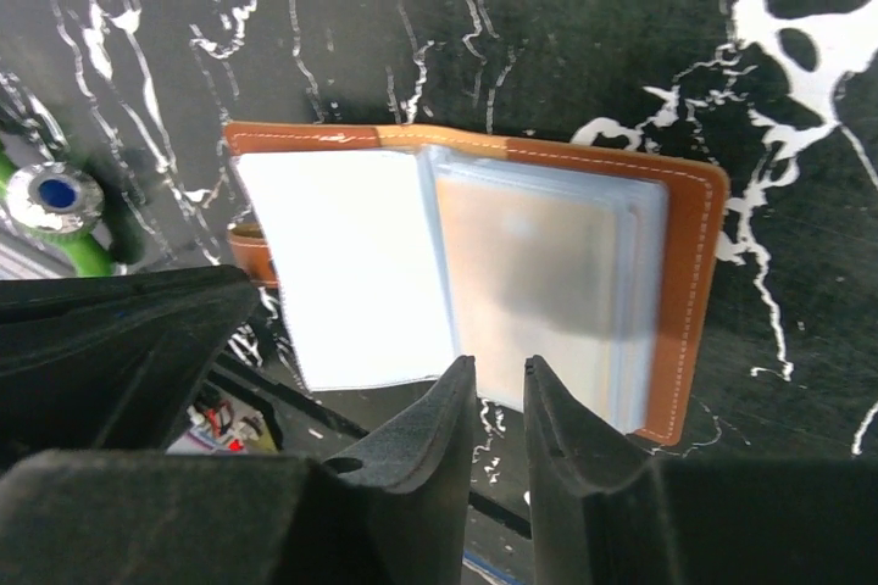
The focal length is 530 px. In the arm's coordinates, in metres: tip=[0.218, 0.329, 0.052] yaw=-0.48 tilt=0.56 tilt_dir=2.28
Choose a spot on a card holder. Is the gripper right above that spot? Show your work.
Card holder: at (695, 183)
Where the gripper would land: (535, 318)
Error right in the image ~ 0.037 m
Error up in the image ~ 0.053 m
Image right, in the arm's axes = (cos(yaw), sin(yaw)) = (cos(-0.48), sin(-0.48)) = (0.887, -0.462)
Image up, in the arm's axes = (-sin(yaw), cos(yaw)) = (0.462, 0.887)
Move = error right * image right + error up * image up = 0.037 * (0.887, -0.462) + 0.053 * (0.462, 0.887) = (0.057, 0.030) m
Goal = tip + move = (0.218, 0.329) + (0.057, 0.030) = (0.275, 0.359) m
Length of the move = sqrt(0.057**2 + 0.030**2) = 0.064 m
Lined up (within 0.02 m)? 0.064 >= 0.02, so no
